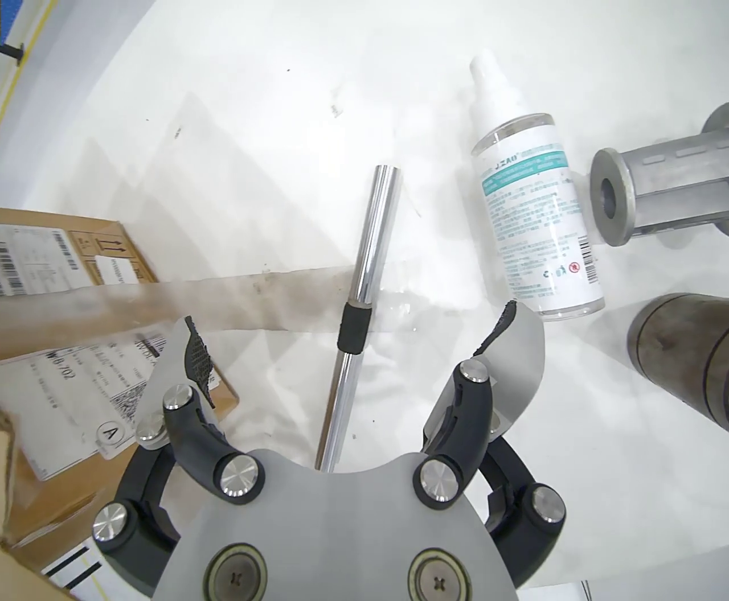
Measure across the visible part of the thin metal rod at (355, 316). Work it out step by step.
True size ≈ 1.9 cm
Edges: (342, 314), (370, 320)
Size in the image = √((370 - 342)² + (320 - 314)²) = 29 px
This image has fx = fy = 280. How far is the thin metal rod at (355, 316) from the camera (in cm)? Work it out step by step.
Depth = focal length · true size / size in the image = 280 · 1.9 / 29 = 18.3 cm
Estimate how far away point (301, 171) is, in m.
0.207
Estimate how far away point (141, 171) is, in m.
0.272
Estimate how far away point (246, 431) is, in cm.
24.8
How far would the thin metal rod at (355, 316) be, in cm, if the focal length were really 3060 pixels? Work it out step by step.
Depth = focal length · true size / size in the image = 3060 · 1.9 / 29 = 200.5 cm
